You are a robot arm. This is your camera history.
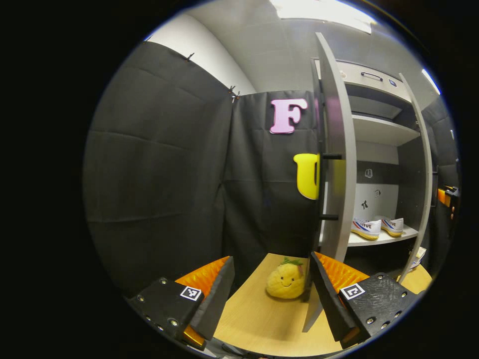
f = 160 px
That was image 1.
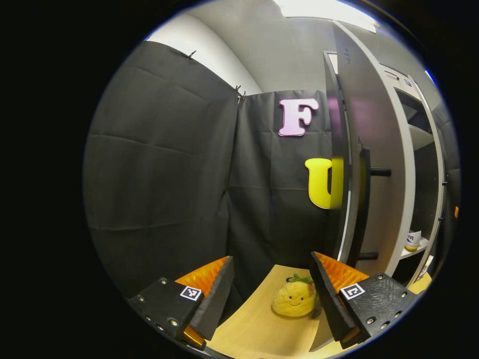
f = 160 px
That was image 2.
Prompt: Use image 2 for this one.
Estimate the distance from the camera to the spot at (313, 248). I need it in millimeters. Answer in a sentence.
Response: The spot at (313, 248) is at a depth of 910 millimeters.

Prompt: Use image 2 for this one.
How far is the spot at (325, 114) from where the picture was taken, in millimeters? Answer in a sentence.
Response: Looking through the camera, the spot at (325, 114) is about 933 millimeters away.

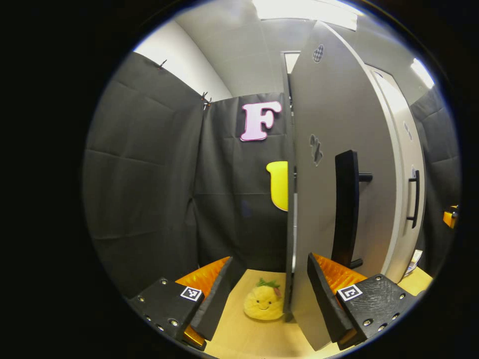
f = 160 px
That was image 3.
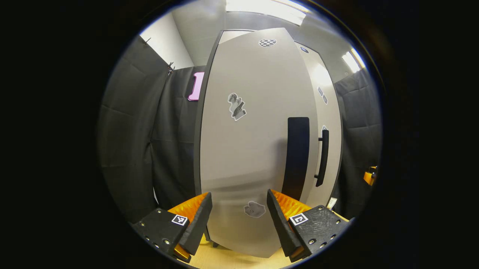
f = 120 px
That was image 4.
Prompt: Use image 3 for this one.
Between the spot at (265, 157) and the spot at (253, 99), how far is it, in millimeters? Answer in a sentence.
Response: The distance from the spot at (253, 99) to the spot at (265, 157) is 573 millimeters.

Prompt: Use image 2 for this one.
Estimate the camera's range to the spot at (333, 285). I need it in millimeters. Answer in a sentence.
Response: The range from the camera to the spot at (333, 285) is 69 millimeters.

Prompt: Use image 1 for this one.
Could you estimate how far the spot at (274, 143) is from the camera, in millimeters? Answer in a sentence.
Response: The spot at (274, 143) appears at a camera distance of 1174 millimeters.

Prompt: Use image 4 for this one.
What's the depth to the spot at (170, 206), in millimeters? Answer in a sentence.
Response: From the look of it, the spot at (170, 206) is 924 millimeters from the camera.

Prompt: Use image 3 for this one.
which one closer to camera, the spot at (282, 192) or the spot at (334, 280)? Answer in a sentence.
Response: Between the spot at (282, 192) and the spot at (334, 280), the one more in the foreground is the spot at (334, 280).

